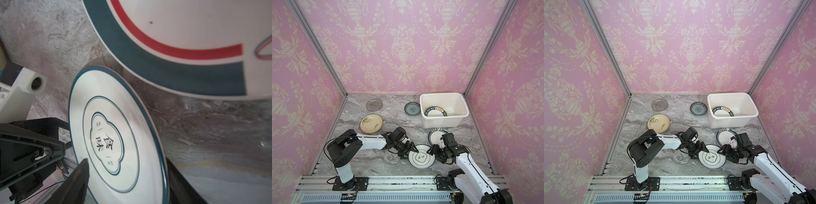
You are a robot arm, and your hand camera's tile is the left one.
<question>How far does the dark-banded plate at <181, 35> sit to either side of the jaws? Tell me briefly.</question>
<answer>3.6 centimetres right.</answer>
<question>How much should the hand move up or down, in its own frame, to line up with the dark-banded plate at <181, 35>? Tell me briefly.</question>
<answer>Roughly 8.9 centimetres up.</answer>
<question>Still short of the dark-banded plate at <181, 35> after the jaws advance 0.8 centimetres straight ahead?</question>
<answer>Yes.</answer>
